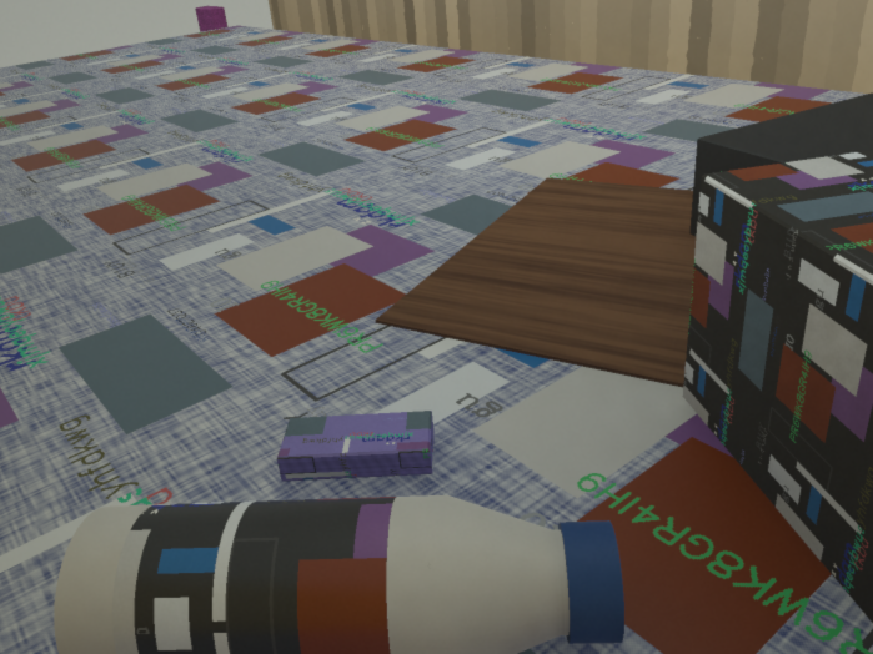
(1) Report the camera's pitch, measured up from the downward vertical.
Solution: 61°
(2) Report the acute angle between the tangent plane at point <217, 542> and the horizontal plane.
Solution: 13°
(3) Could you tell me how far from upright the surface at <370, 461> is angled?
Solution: 1°
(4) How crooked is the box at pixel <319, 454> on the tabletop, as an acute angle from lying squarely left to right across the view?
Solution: 1°
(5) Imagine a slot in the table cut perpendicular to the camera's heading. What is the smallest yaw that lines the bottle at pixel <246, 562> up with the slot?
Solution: 2°
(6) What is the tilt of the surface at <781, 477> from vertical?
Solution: 0°
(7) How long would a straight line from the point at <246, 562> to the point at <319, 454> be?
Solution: 8.7 centimetres
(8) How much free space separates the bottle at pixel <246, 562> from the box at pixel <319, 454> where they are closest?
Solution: 4.8 centimetres
